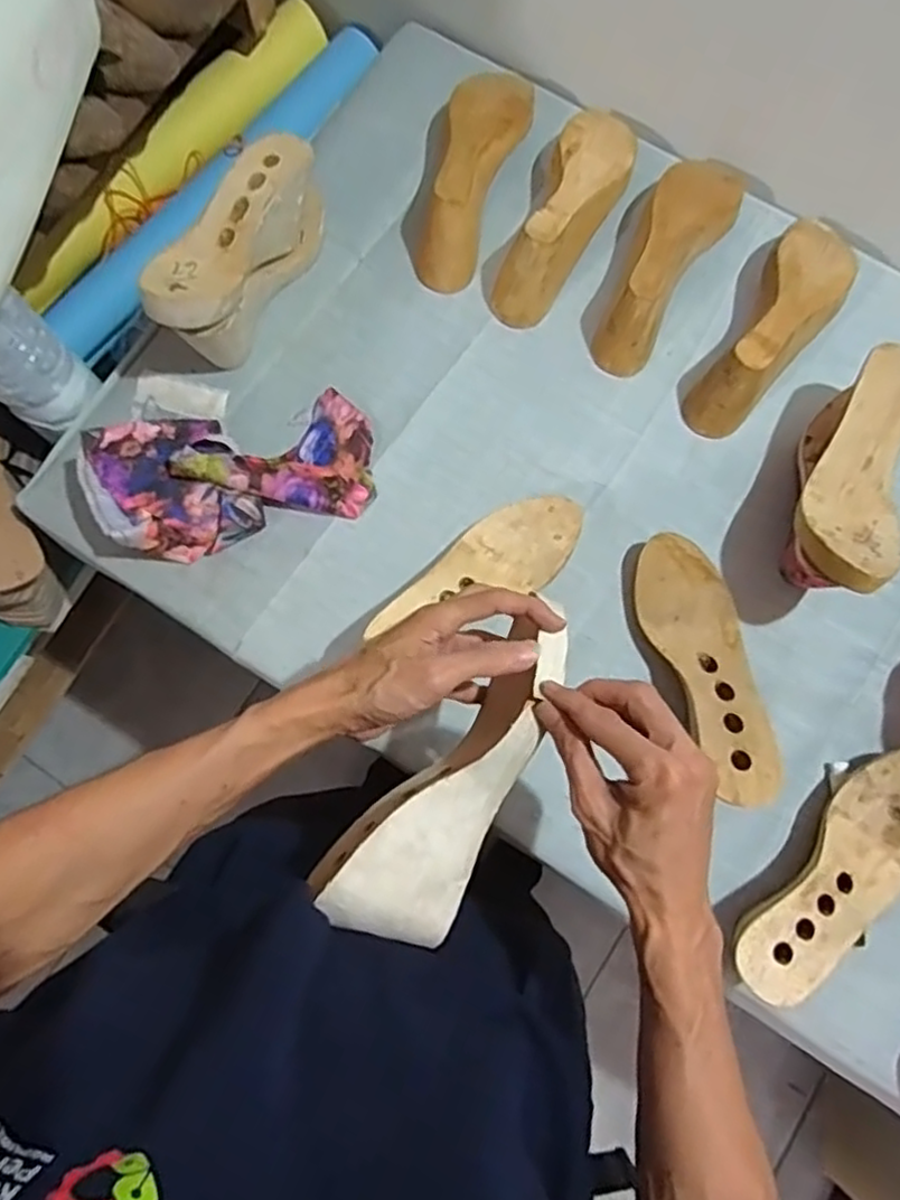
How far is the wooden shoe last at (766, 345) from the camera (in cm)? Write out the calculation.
Edge pixels: (832, 229), (707, 438)
Physical size ≈ 23.2 cm
Apparent size = √((832 - 707)² + (438 - 229)²) = 244 px
Focal length ≈ 750 px
Depth = focal length × physical size / apparent size = 750 × 23.2 / 244 = 71.3 cm
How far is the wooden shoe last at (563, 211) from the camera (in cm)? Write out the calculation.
Edge pixels: (612, 114), (517, 328)
Physical size ≈ 23.0 cm
Apparent size = √((612 - 517)² + (328 - 114)²) = 234 px
Depth = focal length × physical size / apparent size = 750 × 23.0 / 234 = 73.7 cm
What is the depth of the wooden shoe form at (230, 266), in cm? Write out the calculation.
Edge pixels: (311, 145), (175, 333)
Physical size ≈ 21.6 cm
Apparent size = √((311 - 175)² + (333 - 145)²) = 232 px
Depth = focal length × physical size / apparent size = 750 × 21.6 / 232 = 69.8 cm
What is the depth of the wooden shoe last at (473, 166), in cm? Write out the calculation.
Edge pixels: (508, 73), (426, 287)
Physical size ≈ 23.1 cm
Apparent size = √((508 - 426)² + (287 - 73)²) = 229 px
Depth = focal length × physical size / apparent size = 750 × 23.1 / 229 = 75.7 cm
